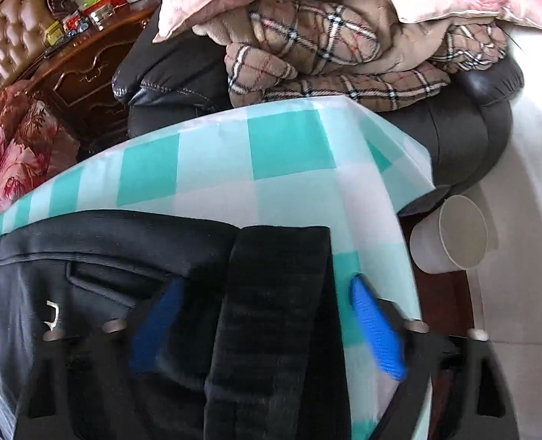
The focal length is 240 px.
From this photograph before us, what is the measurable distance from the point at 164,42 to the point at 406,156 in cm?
36.2

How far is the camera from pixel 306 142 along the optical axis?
0.511 ft

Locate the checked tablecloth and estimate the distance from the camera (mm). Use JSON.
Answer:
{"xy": [287, 145], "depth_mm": 156}

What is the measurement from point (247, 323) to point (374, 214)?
9.7cm

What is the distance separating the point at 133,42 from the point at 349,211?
0.794 metres

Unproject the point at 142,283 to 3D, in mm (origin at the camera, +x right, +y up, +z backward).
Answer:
(-73, -36, -119)

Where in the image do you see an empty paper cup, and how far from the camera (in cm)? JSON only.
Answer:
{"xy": [461, 233], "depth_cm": 57.0}

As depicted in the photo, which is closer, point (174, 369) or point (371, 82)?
point (174, 369)

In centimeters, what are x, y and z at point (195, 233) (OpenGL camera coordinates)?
(-3.6, -0.6, -11.1)

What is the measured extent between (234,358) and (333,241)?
0.272 feet

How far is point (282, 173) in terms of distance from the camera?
0.149 meters

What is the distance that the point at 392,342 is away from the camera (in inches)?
2.68

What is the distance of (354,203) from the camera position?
13.8 centimetres

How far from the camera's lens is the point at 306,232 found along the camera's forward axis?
4.17 inches

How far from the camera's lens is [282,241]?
0.344ft

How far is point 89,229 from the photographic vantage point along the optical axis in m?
0.126

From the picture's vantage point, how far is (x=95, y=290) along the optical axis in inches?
4.83

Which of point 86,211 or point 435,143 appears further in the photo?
point 435,143

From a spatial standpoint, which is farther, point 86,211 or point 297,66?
point 297,66
